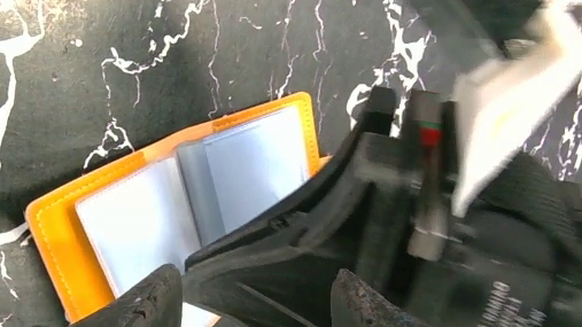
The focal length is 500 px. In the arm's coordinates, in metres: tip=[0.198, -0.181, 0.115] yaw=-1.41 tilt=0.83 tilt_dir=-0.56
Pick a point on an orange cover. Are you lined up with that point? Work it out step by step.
Orange cover: pixel (66, 250)
Where the gripper would land if lowered straight down: (140, 212)
Gap right in the image ≈ -0.032 m
Gap up in the image ≈ -0.012 m
Image right, in the arm's axes = (cos(yaw), sin(yaw)) = (cos(-1.41), sin(-1.41)) = (0.160, -0.987)
Image up, in the arm's axes = (-sin(yaw), cos(yaw)) = (0.987, 0.160)
Move = gap right × image right + gap up × image up = -0.032 × (0.160, -0.987) + (-0.012) × (0.987, 0.160) = (-0.017, 0.030) m
Target = tip + move = (0.198, -0.181) + (-0.017, 0.030) = (0.181, -0.151) m
Length of the move = √((-0.017)² + 0.030²) = 0.034 m
Lined up (within 0.02 m)? 0.034 ≥ 0.02, so no
